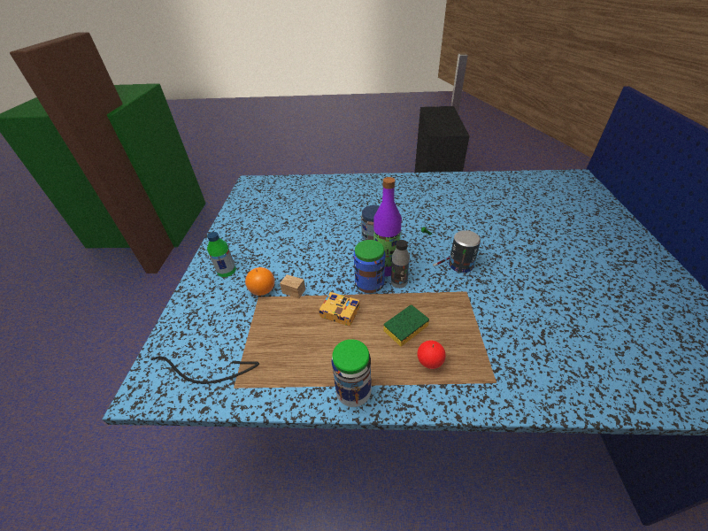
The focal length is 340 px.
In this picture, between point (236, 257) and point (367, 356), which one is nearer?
point (367, 356)

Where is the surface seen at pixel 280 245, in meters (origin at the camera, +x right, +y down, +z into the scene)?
(-0.247, -0.067, 1.165)

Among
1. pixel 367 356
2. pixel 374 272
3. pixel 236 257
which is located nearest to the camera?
pixel 367 356

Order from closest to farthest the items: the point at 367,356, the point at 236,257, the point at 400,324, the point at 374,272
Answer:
the point at 367,356
the point at 400,324
the point at 374,272
the point at 236,257

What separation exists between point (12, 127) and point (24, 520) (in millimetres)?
1886

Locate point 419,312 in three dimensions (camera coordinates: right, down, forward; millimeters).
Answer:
(171, 123, 893)

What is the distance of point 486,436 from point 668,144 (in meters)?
1.21

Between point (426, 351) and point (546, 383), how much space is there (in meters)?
0.28

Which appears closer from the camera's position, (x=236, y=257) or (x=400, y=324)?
(x=400, y=324)

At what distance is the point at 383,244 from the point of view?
0.96m

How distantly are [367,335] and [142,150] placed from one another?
192.7 cm

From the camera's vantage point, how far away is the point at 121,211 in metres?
1.90

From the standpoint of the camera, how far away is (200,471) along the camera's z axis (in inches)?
53.31

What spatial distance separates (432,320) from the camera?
2.980ft

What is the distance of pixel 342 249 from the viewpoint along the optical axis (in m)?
1.14

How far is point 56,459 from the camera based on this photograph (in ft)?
4.61

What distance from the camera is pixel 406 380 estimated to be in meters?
0.79

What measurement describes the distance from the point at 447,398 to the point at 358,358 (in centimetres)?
24.1

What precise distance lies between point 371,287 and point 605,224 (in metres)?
0.87

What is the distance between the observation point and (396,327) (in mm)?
863

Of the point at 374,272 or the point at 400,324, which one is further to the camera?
the point at 374,272

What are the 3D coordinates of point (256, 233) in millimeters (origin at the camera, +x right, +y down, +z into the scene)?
(-347, -115, 1222)

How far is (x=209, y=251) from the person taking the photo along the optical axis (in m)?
1.00
